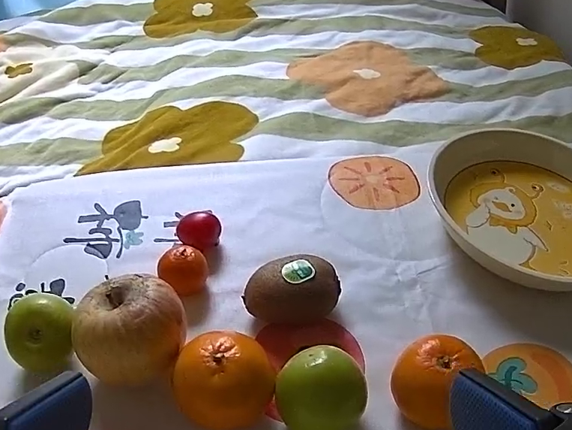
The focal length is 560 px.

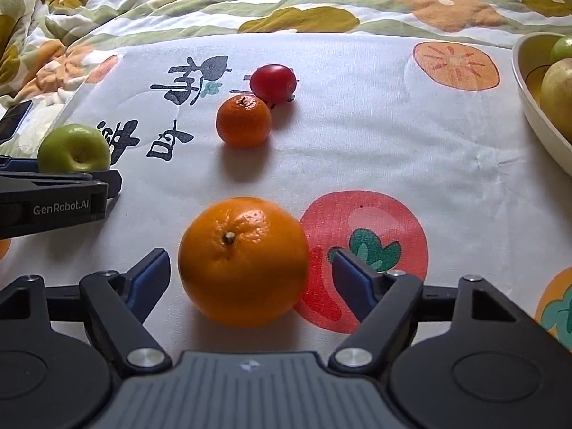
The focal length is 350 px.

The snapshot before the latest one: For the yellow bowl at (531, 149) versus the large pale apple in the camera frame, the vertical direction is up.
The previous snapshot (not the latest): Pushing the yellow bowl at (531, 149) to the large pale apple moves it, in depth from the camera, closer
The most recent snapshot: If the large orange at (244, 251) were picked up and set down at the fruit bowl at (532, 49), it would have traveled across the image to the right.
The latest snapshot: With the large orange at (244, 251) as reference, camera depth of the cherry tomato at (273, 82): farther.
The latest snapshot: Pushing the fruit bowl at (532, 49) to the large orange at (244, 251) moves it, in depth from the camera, closer
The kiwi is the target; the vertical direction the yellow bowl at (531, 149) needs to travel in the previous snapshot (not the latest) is down.
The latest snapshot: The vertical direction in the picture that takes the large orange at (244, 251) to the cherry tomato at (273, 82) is up.
